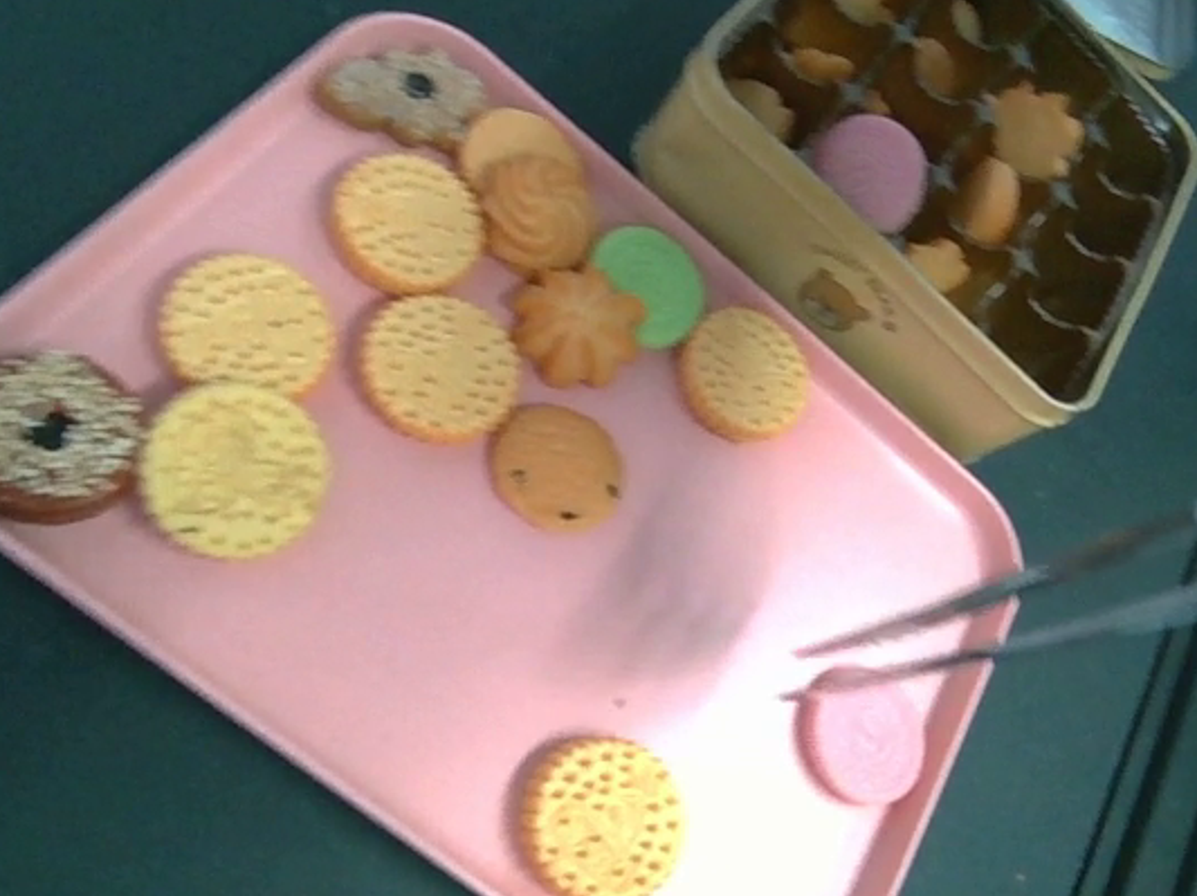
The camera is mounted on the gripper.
How wide does the hand have to open to take the orange cookie at pixel (405, 207), in millimetres? Answer: 46 millimetres
Tell me how far it is between the orange cookie at pixel (405, 207) and the pink tray at pixel (443, 638). Answer in millimetres. Answer: 134 millimetres
